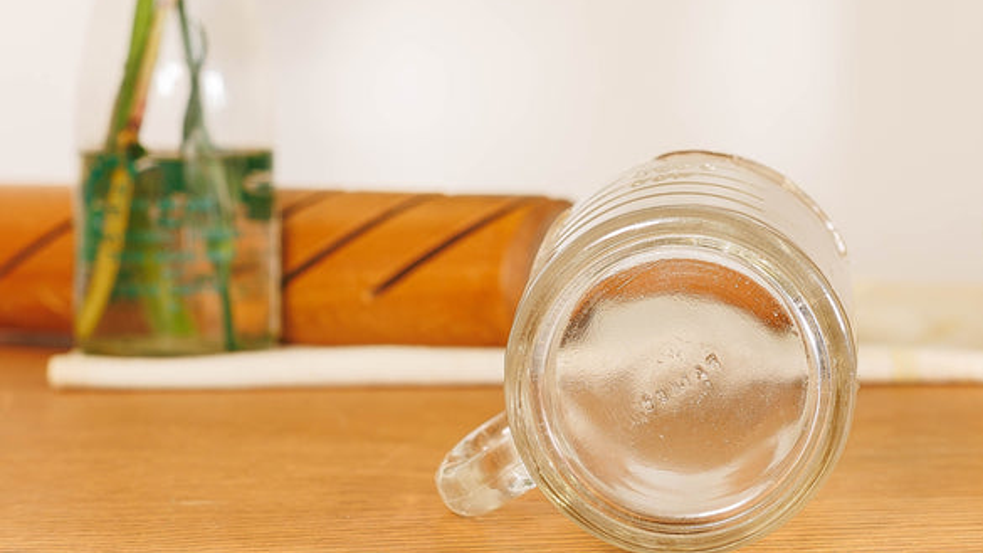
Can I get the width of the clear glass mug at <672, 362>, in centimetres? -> About 7.3 cm, judging by the image.
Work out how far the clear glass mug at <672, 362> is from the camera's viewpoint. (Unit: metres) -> Its depth is about 0.436 m.
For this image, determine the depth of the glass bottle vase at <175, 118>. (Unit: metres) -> It's about 0.608 m away.
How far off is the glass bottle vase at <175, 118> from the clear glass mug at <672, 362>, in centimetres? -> The distance is about 22.6 cm.
